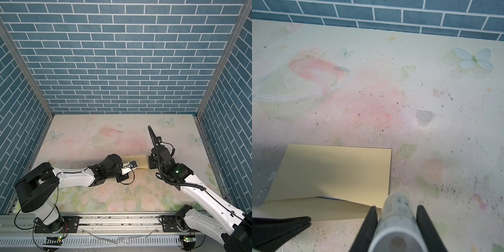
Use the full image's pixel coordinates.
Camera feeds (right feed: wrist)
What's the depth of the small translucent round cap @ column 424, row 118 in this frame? Around 32.8 cm.
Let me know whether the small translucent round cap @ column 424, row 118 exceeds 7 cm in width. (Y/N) N.
